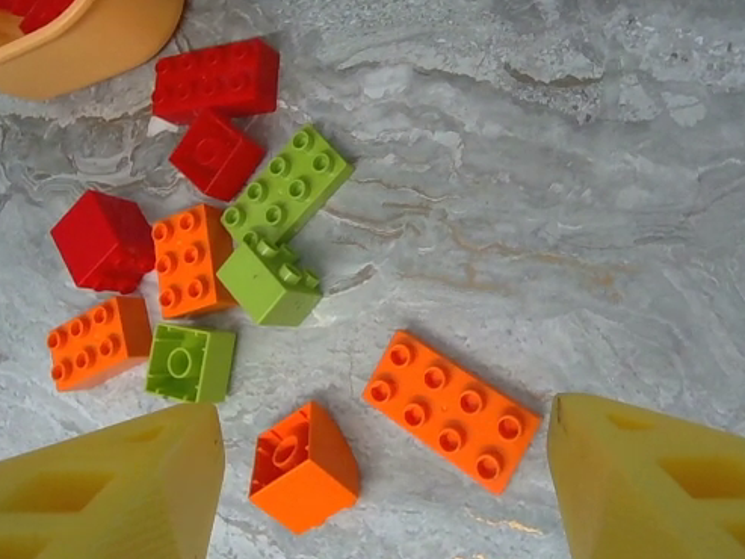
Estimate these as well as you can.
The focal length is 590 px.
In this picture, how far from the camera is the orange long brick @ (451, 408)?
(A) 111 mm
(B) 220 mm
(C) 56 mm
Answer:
(B) 220 mm
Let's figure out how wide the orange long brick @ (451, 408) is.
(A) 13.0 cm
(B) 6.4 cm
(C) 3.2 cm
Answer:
(C) 3.2 cm
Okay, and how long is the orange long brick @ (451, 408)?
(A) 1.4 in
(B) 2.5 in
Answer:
(B) 2.5 in
